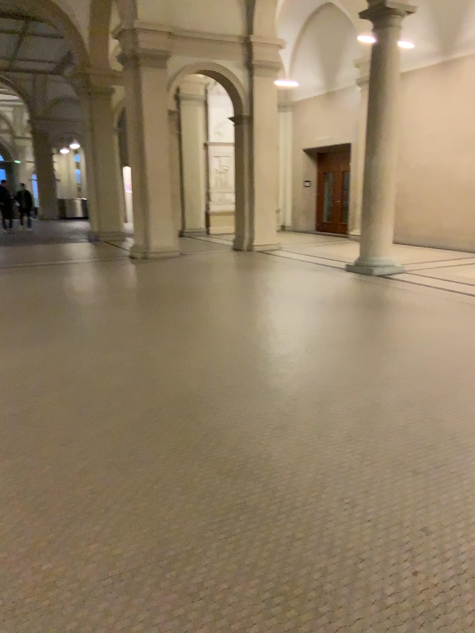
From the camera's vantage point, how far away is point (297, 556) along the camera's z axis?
2.18 meters

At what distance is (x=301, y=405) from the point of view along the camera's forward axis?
369cm

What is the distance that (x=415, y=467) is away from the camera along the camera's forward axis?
285 cm

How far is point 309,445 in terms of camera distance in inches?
123

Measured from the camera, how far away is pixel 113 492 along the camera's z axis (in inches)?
105

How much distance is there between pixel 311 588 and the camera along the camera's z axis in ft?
6.60

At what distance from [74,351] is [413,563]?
3692 millimetres

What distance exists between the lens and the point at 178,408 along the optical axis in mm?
3689

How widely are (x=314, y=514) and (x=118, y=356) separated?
284 centimetres

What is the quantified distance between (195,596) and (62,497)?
0.97 meters

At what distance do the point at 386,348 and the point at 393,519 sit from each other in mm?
2656

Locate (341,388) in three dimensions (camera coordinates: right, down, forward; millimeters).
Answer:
(797, 598, 3992)

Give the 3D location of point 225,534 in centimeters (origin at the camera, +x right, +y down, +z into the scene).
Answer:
(-5, 100, 233)

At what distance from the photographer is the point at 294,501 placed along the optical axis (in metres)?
2.56

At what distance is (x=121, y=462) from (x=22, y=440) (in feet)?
2.44

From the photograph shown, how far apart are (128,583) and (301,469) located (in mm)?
1137

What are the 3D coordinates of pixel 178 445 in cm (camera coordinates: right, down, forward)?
(-35, 81, 314)

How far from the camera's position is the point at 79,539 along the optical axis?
7.57 feet
